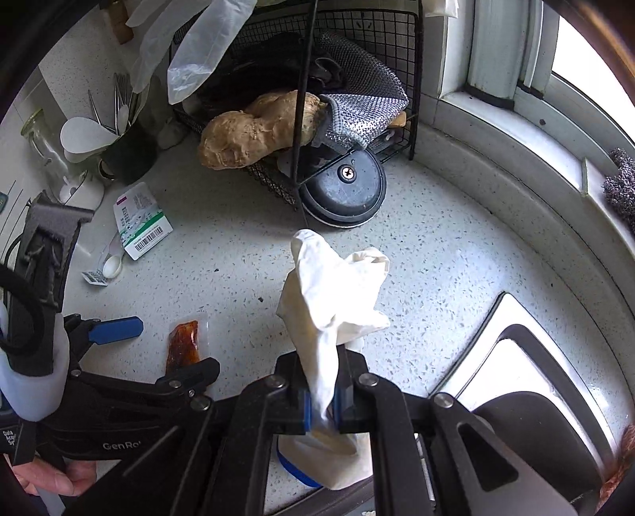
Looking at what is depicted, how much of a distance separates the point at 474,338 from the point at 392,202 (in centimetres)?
14.1

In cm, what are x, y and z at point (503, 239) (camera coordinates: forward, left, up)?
(18.3, -17.8, 2.8)

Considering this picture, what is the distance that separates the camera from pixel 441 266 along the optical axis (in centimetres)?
18.0

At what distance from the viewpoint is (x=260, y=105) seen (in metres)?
0.164

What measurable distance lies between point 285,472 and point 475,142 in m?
0.321

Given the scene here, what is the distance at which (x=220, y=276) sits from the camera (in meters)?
0.199

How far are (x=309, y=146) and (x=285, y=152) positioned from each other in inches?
0.85

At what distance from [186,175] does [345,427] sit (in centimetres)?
33.9

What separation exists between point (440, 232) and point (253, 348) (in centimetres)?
18.4

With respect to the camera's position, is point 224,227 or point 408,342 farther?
point 224,227

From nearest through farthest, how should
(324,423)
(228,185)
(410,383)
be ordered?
1. (324,423)
2. (410,383)
3. (228,185)

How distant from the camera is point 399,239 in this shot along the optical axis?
0.640 feet

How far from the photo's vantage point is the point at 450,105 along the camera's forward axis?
17.3 centimetres

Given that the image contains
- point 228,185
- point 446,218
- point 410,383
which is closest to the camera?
point 410,383

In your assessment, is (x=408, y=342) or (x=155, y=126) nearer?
(x=408, y=342)

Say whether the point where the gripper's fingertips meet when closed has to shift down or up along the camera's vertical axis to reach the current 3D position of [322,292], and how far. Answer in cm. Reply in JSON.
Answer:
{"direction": "up", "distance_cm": 2.7}

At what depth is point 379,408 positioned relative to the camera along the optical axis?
0.205ft

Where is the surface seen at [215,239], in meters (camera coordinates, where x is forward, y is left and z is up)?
(0.219, 0.102, 0.029)

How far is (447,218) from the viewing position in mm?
200

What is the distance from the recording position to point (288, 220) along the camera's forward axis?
0.715 ft

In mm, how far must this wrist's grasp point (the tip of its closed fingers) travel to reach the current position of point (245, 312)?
79

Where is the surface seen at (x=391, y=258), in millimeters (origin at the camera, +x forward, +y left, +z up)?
(188, -58, 8)

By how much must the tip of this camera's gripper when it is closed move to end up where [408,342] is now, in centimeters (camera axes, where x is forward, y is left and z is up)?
(2.8, -6.2, -1.6)

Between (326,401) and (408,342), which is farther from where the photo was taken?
(408,342)

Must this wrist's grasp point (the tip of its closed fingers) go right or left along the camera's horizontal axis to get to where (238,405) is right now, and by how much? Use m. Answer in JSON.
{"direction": "left", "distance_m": 0.027}

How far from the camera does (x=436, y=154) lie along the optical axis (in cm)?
22.1

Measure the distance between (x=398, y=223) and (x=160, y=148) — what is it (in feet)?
1.347
